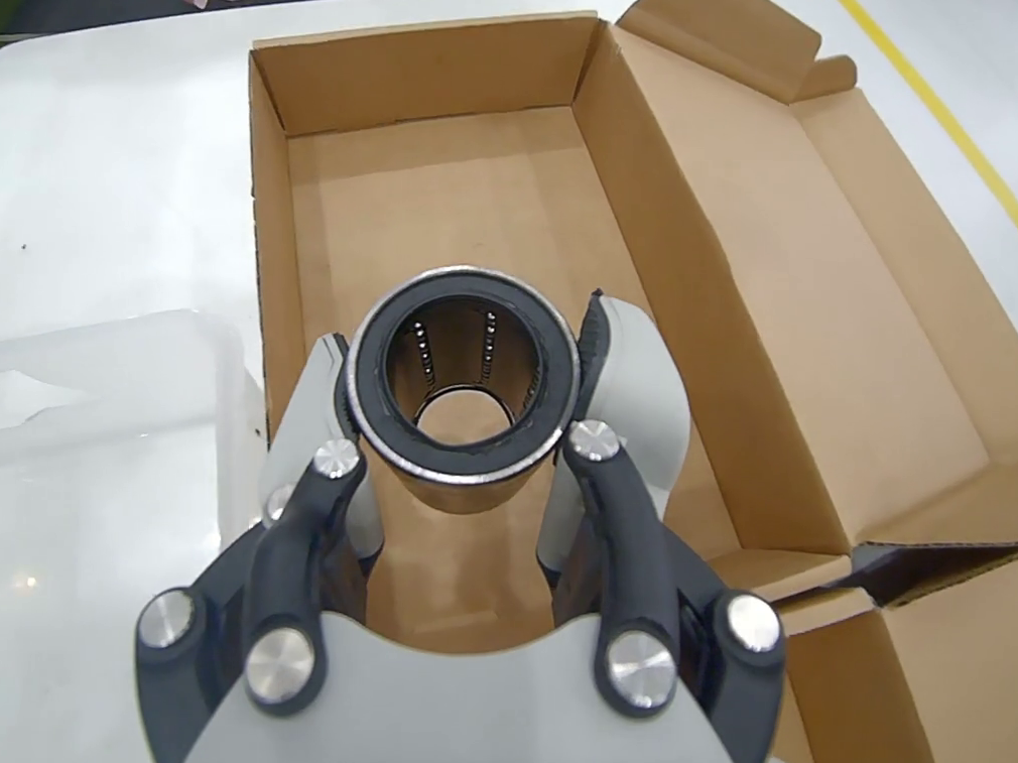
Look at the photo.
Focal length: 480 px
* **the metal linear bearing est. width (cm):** 5.1
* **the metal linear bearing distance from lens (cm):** 9.9
